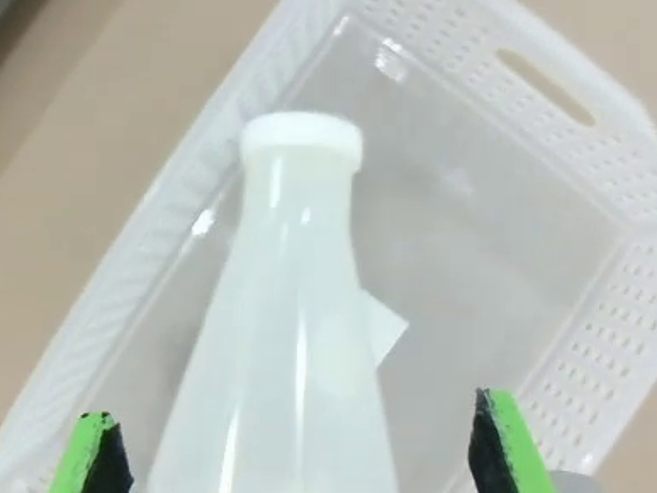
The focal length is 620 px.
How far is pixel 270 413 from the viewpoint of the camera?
0.218m

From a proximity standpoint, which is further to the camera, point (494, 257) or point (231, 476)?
point (494, 257)

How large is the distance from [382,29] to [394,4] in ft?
0.093

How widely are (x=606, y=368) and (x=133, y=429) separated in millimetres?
231

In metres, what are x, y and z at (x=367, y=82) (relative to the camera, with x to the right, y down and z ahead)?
(0.019, -0.080, 0.292)

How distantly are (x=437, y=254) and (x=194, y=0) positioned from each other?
17.5cm

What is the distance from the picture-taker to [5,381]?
0.288 meters

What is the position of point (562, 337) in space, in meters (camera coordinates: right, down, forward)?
(0.122, 0.046, 0.302)

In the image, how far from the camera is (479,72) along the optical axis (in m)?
0.268

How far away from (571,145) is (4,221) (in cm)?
28.3

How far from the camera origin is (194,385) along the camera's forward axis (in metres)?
0.227

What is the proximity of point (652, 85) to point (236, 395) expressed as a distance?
0.272 metres

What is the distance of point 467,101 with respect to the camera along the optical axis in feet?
0.968

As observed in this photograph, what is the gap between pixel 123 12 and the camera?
0.287 metres

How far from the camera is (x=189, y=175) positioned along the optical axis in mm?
235

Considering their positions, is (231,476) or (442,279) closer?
(231,476)

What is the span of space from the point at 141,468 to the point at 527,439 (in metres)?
0.235

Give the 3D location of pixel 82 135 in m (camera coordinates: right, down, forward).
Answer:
(-0.122, -0.057, 0.288)

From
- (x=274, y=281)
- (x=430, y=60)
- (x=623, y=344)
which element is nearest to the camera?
(x=274, y=281)

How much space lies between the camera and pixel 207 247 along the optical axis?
0.957ft

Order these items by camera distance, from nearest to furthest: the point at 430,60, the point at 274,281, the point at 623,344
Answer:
the point at 274,281 → the point at 623,344 → the point at 430,60

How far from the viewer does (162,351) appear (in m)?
0.291
